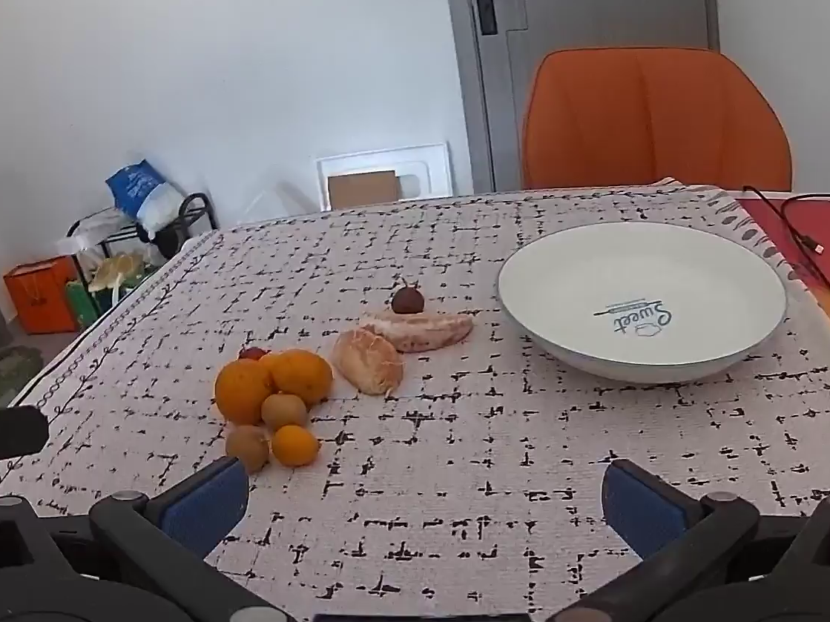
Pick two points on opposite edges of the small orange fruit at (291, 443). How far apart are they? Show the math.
True span ≈ 2.7 cm
Endpoints: (277, 430), (310, 462)
Span in pixels = sqrt((310 - 277)^2 + (462 - 430)^2) = 46 px
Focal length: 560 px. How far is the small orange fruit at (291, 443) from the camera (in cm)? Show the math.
Distance from the camera = focal length * true span / span in pixels = 560 * 2.7 / 46 = 32.9 cm
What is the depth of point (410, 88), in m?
1.733
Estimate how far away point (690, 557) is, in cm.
6.7
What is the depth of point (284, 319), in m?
0.458
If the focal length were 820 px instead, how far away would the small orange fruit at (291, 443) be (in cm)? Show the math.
Distance from the camera = focal length * true span / span in pixels = 820 * 2.7 / 46 = 48.1 cm
